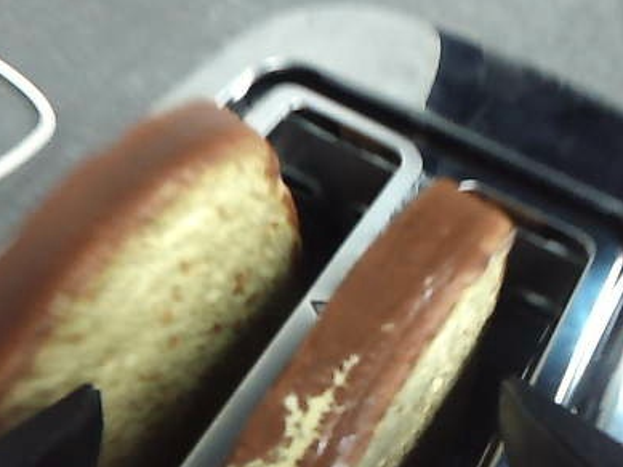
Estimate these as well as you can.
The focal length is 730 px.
Work out how far the gripper fingertips are from the bread near x=365, y=392. Use mm. Leave out the unit.
12
